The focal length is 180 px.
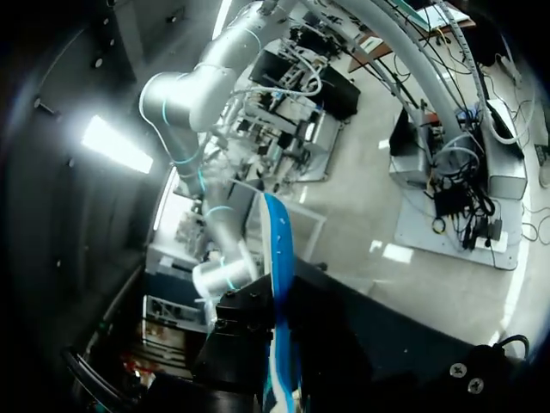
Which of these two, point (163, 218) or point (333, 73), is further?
point (163, 218)

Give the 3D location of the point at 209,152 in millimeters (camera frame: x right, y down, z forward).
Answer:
(-923, -764, 2165)

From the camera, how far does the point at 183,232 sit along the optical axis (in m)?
4.392

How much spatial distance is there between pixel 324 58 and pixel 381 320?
4563 millimetres

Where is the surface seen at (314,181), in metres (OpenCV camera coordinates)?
(0.393, -0.334, 2.044)

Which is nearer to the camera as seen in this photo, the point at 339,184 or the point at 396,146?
the point at 396,146

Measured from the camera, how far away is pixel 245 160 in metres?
4.327

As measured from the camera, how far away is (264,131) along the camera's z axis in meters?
3.655

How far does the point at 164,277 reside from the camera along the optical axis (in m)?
1.632

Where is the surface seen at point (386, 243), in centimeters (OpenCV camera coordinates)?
(67.8, 20.9, 100.5)

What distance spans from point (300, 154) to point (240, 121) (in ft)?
5.816

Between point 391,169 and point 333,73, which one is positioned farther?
point 333,73

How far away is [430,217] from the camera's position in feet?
2.360

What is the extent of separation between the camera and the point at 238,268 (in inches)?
15.96

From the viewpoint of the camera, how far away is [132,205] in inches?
135.85

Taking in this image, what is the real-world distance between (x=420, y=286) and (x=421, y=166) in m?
0.617

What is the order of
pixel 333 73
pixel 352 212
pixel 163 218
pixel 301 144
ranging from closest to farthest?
pixel 352 212 → pixel 333 73 → pixel 301 144 → pixel 163 218

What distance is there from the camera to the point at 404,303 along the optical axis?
737 millimetres

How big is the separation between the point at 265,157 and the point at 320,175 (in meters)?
1.681

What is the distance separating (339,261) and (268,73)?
207.8 centimetres

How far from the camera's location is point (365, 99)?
1606mm

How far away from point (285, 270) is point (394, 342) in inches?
11.73

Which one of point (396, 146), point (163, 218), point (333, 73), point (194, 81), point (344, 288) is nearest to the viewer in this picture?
point (194, 81)
